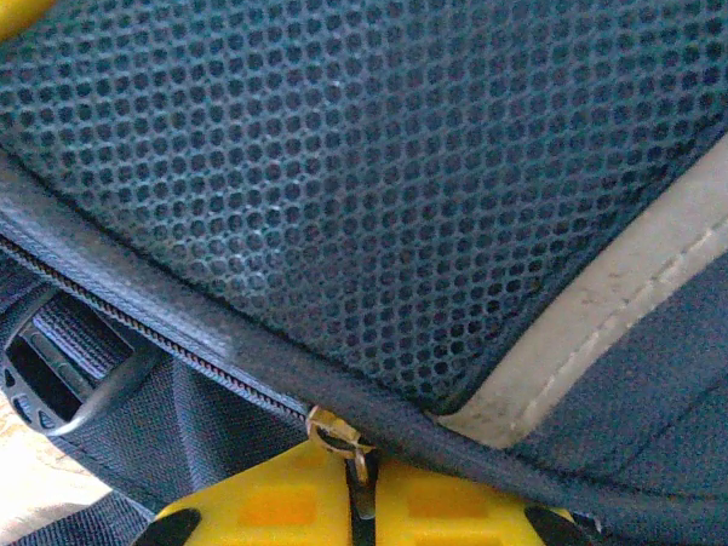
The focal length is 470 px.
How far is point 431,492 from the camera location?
0.070 m

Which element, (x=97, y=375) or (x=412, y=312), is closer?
(x=412, y=312)

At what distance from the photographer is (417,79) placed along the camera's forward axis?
0.208 feet

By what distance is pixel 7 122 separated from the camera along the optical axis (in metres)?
0.061

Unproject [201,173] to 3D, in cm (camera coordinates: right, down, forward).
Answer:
(-2.2, -1.4, 6.5)

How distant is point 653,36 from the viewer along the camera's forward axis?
3.42 inches

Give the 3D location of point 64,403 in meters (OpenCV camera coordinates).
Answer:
(-0.074, 0.032, 0.115)

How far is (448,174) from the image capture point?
0.065 m

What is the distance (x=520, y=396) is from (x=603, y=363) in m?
0.013

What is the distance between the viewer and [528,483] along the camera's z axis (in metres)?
0.068

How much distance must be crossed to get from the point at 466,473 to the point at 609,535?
0.095 feet

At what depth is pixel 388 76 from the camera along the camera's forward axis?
0.063 meters

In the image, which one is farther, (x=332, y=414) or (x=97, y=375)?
(x=97, y=375)

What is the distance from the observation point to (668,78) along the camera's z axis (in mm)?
87

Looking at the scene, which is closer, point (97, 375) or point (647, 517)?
point (647, 517)

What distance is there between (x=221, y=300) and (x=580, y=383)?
54 millimetres

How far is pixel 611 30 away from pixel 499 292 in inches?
2.24

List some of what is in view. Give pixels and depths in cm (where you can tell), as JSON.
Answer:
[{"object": "mesh panel", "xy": [368, 171]}, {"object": "zipper track", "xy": [124, 315]}, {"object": "black strap buckle", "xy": [59, 390], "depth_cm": 11.5}]
